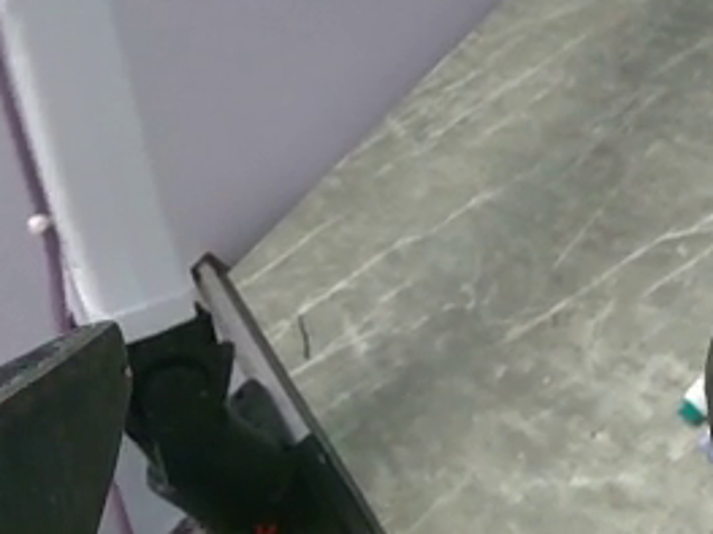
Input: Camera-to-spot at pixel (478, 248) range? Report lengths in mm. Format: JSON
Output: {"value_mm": 670}
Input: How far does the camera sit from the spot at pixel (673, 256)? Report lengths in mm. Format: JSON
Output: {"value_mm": 554}
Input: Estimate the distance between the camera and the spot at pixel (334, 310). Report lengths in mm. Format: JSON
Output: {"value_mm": 732}
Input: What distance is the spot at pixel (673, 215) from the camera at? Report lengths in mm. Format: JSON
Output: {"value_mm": 573}
